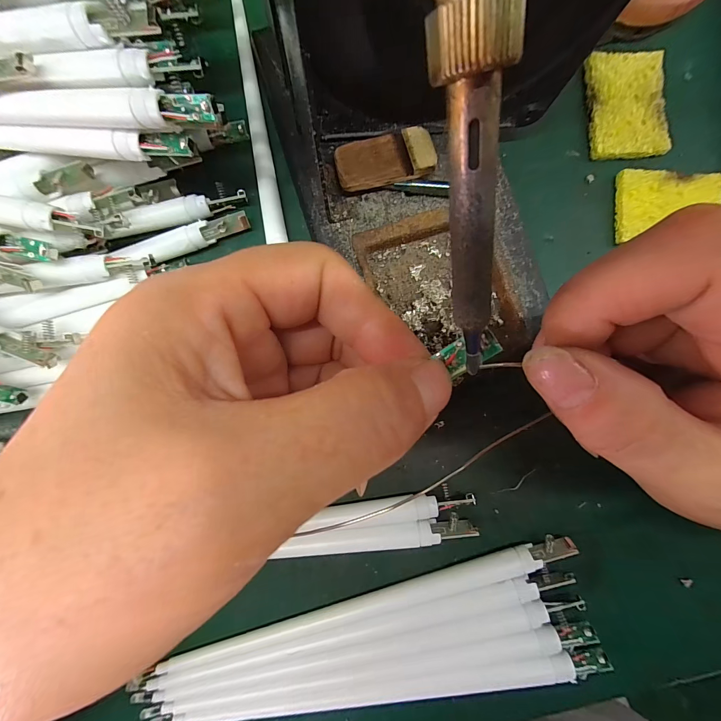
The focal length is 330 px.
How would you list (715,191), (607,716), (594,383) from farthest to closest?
(607,716), (715,191), (594,383)

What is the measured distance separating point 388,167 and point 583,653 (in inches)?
9.73

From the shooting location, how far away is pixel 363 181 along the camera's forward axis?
0.15 m

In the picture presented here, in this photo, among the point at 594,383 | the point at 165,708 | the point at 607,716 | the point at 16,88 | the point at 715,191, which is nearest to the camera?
the point at 594,383

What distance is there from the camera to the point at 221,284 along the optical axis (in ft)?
0.24

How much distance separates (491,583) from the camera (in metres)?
0.16

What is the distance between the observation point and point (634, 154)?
17.7 cm

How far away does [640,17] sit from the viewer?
17.3 centimetres

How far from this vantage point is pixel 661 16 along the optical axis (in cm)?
17.4

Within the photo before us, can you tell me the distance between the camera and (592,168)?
0.591ft

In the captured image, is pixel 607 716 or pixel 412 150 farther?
pixel 607 716

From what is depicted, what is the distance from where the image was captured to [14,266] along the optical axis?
14.0cm

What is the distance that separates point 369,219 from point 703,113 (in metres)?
0.20

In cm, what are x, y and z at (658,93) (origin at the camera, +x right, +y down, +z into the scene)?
(15.9, -14.2, 17.8)

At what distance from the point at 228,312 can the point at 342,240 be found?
0.333 feet

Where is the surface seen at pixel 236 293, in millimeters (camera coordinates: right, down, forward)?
(-28, -15, 75)

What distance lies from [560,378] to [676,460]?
1.24 inches

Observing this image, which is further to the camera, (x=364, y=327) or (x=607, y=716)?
(x=607, y=716)

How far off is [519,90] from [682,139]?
0.373 feet

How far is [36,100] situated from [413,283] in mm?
162

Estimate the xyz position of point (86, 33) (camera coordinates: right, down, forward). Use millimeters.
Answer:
(-93, -111, 113)

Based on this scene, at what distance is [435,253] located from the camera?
0.557ft

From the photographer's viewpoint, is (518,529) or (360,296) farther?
(518,529)
